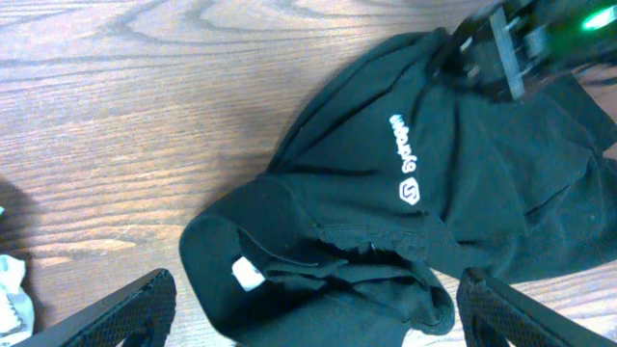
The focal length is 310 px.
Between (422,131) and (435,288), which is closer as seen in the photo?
(435,288)

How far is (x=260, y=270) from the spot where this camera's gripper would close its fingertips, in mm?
190

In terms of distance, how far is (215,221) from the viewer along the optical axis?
280 mm

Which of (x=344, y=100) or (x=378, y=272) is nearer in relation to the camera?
(x=378, y=272)

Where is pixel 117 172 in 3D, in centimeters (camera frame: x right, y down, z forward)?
(-20.0, -0.2, 32.0)

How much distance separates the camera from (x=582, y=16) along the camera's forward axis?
0.179m

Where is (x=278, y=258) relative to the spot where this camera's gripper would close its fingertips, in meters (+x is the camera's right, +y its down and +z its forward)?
(-0.027, 0.038, 0.169)

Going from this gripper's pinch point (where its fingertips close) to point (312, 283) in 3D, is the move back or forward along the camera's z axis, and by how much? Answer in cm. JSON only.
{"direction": "forward", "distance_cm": 18.1}

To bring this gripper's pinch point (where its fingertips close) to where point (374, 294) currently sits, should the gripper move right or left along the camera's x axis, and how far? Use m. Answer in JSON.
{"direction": "right", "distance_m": 0.056}

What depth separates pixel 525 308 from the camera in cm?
6.7

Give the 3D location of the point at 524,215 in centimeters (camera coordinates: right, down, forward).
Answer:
(21.9, 4.2, 31.8)

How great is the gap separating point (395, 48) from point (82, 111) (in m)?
0.354

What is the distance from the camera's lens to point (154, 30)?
1.190 ft

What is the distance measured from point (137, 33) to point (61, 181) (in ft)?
0.608

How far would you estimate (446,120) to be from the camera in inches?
13.10

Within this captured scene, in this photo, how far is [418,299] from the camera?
0.271m

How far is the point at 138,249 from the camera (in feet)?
0.996

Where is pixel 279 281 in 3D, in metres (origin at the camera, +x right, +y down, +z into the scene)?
(-0.029, 0.097, 0.281)

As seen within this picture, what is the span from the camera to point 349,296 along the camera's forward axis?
0.268m

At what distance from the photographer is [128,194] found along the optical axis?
316 millimetres

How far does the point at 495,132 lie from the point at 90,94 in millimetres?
442

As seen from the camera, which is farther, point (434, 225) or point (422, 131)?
point (422, 131)

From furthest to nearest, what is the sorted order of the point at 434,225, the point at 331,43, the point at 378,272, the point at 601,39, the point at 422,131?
the point at 331,43
the point at 422,131
the point at 434,225
the point at 378,272
the point at 601,39

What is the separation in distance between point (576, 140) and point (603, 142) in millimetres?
40

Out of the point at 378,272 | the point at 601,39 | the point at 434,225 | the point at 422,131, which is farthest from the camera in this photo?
the point at 422,131

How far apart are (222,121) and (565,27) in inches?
11.62

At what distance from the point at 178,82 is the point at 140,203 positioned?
0.457 ft
